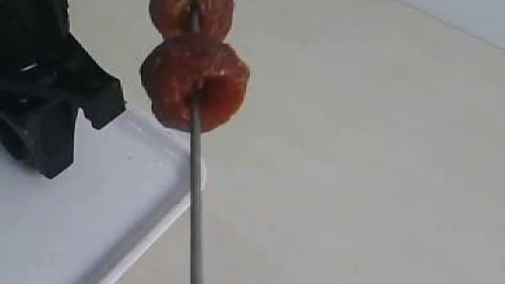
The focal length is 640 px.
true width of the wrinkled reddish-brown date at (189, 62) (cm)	2.1
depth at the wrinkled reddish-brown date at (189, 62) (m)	0.131
